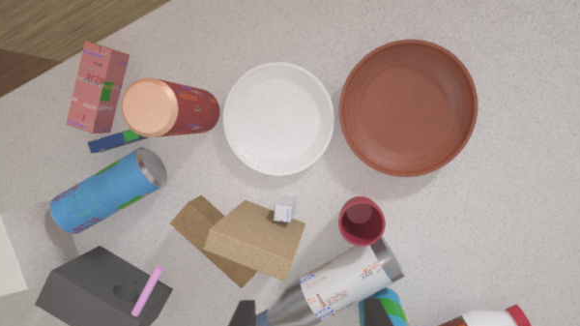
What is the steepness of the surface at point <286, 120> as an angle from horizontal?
0°

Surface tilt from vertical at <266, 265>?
90°

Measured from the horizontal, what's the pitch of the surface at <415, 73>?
0°

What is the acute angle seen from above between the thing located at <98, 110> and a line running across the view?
72°

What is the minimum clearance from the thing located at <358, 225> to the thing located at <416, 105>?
0.032 m

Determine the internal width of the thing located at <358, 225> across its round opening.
0.044 m

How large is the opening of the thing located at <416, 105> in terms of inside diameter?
0.143 m

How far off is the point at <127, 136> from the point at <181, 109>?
0.150 m

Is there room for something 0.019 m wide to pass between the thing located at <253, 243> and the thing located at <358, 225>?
yes

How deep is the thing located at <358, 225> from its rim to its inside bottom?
0.058 m

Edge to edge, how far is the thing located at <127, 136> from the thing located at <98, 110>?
0.006 m

